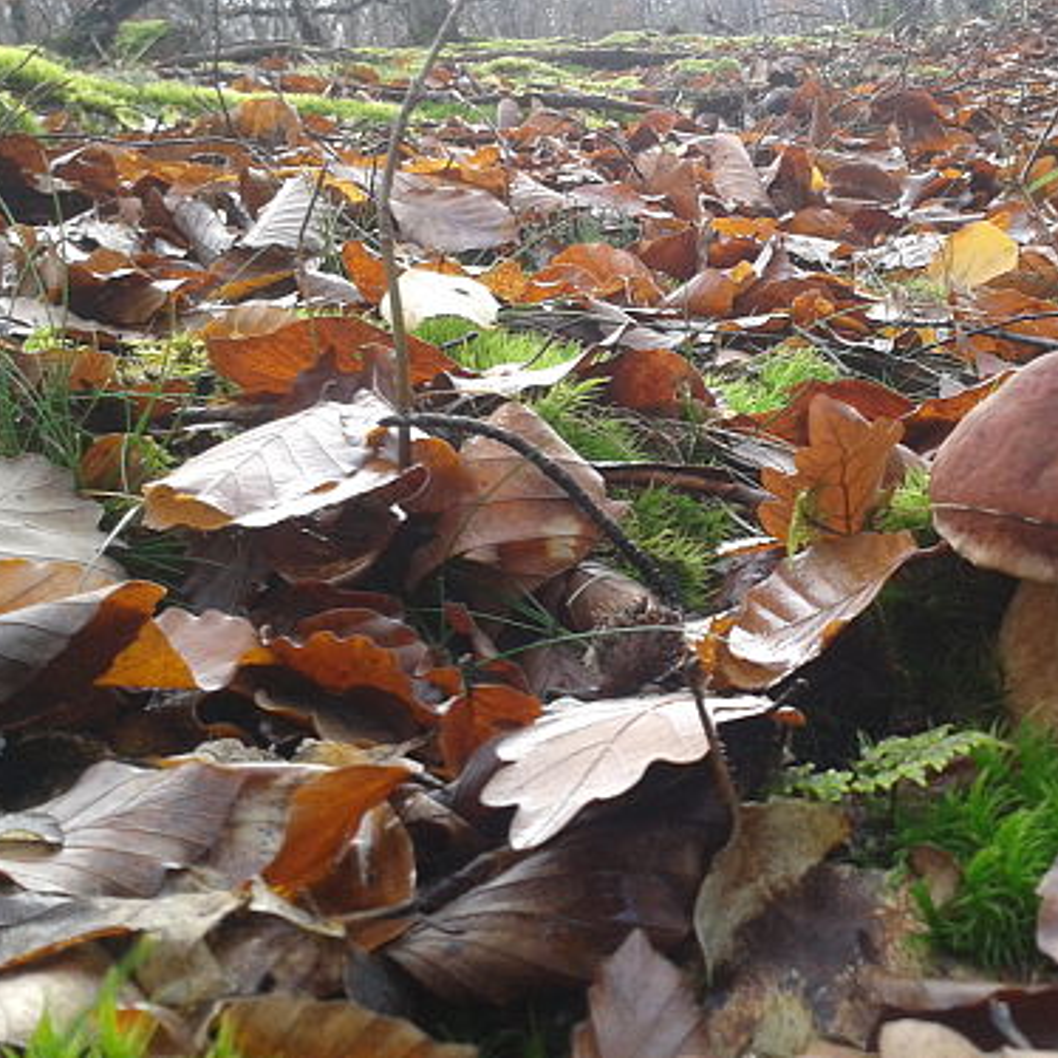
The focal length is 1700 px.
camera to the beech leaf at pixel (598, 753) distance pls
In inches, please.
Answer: 14.9 in
